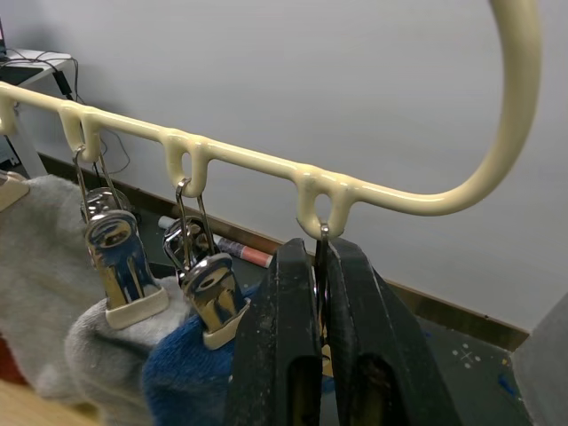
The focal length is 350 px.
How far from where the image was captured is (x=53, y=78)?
0.946 m

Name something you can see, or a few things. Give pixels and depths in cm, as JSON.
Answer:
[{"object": "end clip", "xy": [321, 235], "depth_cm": 9.5}]

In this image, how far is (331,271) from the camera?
3.28 inches

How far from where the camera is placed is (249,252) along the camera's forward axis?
42.12 inches

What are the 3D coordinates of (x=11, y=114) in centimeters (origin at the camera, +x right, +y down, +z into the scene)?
(-11.6, -4.1, 14.5)

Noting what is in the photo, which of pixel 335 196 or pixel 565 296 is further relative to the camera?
pixel 565 296

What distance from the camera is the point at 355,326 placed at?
0.064 m

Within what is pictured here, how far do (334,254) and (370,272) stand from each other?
0.037ft

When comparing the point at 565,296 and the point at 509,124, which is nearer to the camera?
the point at 509,124

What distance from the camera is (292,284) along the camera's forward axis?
7.4 cm

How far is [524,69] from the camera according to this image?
7.4cm

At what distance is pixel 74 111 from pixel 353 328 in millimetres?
122

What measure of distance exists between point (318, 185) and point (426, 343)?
47mm

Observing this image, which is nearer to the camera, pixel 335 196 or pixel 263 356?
pixel 263 356

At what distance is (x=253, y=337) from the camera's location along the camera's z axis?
6.4 cm

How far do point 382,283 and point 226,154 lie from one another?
59 millimetres

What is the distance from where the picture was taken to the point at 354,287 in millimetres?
72

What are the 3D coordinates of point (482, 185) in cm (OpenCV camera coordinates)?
(4.6, -0.6, 7.9)
